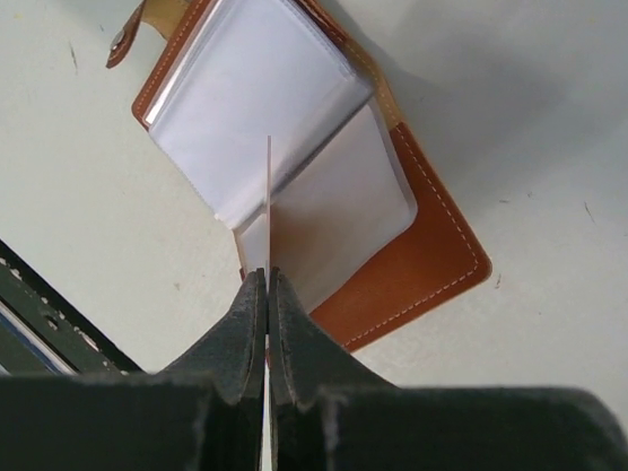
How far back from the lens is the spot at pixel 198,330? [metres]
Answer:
0.282 metres
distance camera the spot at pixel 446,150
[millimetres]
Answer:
184 millimetres
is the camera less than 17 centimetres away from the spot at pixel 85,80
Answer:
no
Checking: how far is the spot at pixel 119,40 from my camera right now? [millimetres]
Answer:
209 millimetres
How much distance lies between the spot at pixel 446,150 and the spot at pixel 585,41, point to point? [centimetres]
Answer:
5.3 centimetres
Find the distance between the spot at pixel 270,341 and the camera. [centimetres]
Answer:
9.3 centimetres
